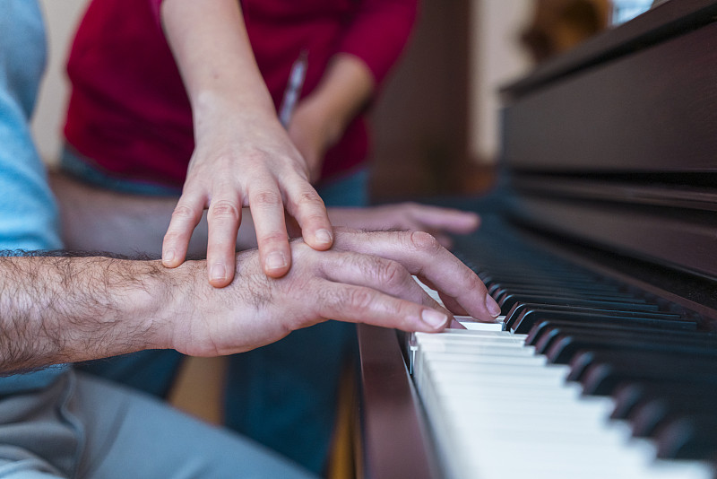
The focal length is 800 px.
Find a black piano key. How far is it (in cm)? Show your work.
Location: (590, 314)
Edges: (507, 314), (695, 323)
Apparent span = sqrt((695 - 507)^2 + (323 - 314)^2) = 188 px
Real span ≈ 9.0 cm
Depth = focal length * real span / apparent span = 800 * 9.0 / 188 = 38.3 cm
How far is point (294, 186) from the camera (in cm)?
41.1
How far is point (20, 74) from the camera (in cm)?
51.6
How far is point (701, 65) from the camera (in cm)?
40.1
